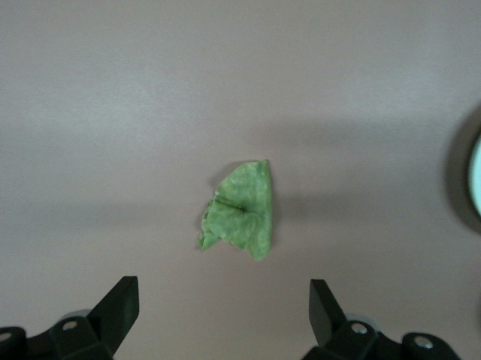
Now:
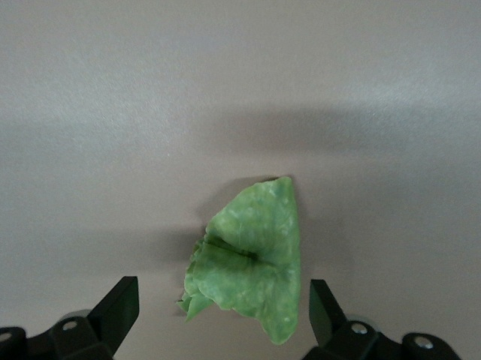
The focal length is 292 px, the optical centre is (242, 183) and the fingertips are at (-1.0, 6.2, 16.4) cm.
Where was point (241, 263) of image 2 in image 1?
[236, 212]
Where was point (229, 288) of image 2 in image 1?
[229, 228]
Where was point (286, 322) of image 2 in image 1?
[263, 246]
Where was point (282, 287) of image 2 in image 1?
[260, 225]
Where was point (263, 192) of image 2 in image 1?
[249, 168]
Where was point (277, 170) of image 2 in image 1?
[259, 156]
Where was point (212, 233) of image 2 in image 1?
[219, 194]
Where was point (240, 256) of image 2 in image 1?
[235, 208]
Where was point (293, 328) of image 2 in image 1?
[267, 251]
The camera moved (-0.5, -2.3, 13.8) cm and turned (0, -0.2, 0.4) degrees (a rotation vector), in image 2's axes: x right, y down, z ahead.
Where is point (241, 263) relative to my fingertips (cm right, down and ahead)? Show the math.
In image 1: (236, 212)
Lens distortion: small
Corrected for the turn = (236, 212) rotated by (0, 0.2, -0.4) degrees = (237, 212)
Disparity in y = 212 - 263 = -51 px
Pixels from centre = 212 - 183 = 29 px
Depth = (focal length * move down - pixels from centre * move ahead) / disparity = (292 * (-2.3) - 29 * 13.8) / (-51) = (-671.6 - 400.2) / (-51) = -1071.8 / (-51) = 21.0 cm
Right of the camera = (x - centre x) * depth / focal length = (241 - 242) * 21.0 / 292 = -0.1 cm
Down from the camera = (y - centre y) * depth / focal length = (263 - 183) * 21.0 / 292 = 5.8 cm
Offset = (right, down, depth) - fingertips = (-0.1, 5.8, 21.0) - (-1.0, 6.2, 16.4) = (0.9, -0.4, 4.6) cm
Would the fingertips close on that exact spot? no
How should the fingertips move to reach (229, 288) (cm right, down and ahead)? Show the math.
In image 1: (229, 228)
Lens distortion: small
Corrected for the turn = (229, 228) rotated by (0, 0.2, -0.4) degrees = (230, 228)
Disparity in y = 228 - 288 = -60 px
Pixels from centre = 228 - 183 = 45 px
Depth = (focal length * move down - pixels from centre * move ahead) / disparity = (292 * (-2.3) - 45 * 13.8) / (-60) = (-671.6 - 621) / (-60) = -1292.6 / (-60) = 21.5 cm
Right of the camera = (x - centre x) * depth / focal length = (229 - 242) * 21.5 / 292 = -1.0 cm
Down from the camera = (y - centre y) * depth / focal length = (288 - 183) * 21.5 / 292 = 7.7 cm
Offset = (right, down, depth) - fingertips = (-1.0, 7.7, 21.5) - (-1.0, 6.2, 16.4) = (0.0, 1.5, 5.1) cm
Would the fingertips close on that exact spot? no
